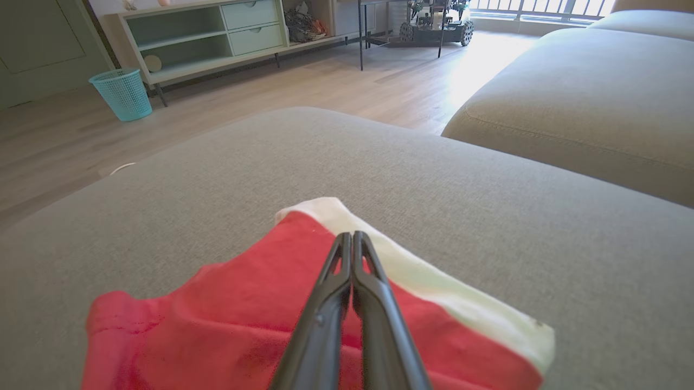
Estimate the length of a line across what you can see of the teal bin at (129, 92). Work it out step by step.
True size: about 22.5 cm
Opposite edges: (105, 101), (144, 88)
Size in pixels = sqrt((144 - 105)^2 + (101 - 88)^2) = 41 px
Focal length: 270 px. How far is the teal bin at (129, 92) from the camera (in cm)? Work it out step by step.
Depth = focal length * true size / size in pixels = 270 * 22.5 / 41 = 148.2 cm
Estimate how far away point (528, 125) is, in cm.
42.9
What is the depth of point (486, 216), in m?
0.213
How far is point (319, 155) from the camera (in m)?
0.316
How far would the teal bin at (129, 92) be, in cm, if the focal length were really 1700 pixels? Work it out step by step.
Depth = focal length * true size / size in pixels = 1700 * 22.5 / 41 = 932.9 cm
